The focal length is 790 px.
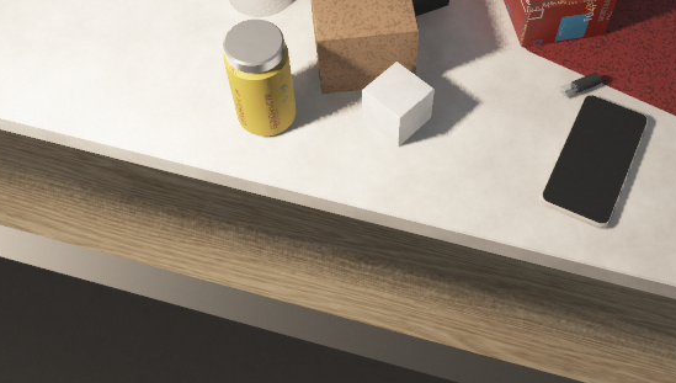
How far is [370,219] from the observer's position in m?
0.804

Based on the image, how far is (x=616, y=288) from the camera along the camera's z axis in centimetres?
154.4

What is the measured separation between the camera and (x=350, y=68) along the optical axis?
825mm

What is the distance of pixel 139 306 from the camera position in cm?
51.7

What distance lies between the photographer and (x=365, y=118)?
2.739 feet

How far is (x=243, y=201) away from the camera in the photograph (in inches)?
65.81

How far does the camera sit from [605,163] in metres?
0.793

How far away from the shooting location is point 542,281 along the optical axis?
155.7 cm

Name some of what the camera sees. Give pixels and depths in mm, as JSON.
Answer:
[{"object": "phone", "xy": [594, 161], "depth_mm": 795}, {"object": "plug", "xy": [580, 85], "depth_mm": 837}]
